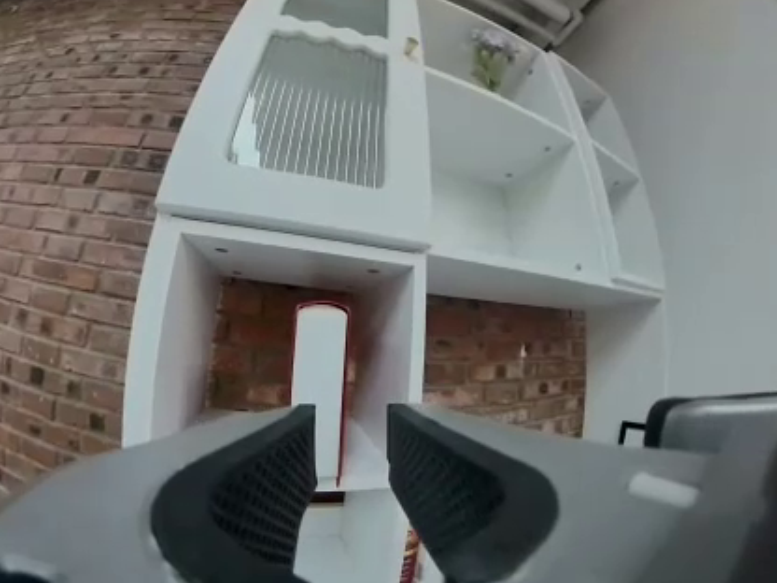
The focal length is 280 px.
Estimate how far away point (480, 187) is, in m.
0.68
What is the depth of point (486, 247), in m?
0.64
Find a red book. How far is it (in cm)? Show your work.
Pixel: (318, 383)
Opposite edges: (292, 396), (344, 398)
Span in pixels = sqrt((344 - 292)^2 + (398 - 396)^2) = 52 px
Physical span ≈ 4.7 cm
Distance from the camera = focal length * physical span / span in pixels = 280 * 4.7 / 52 = 25.3 cm
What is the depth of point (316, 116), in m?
0.32
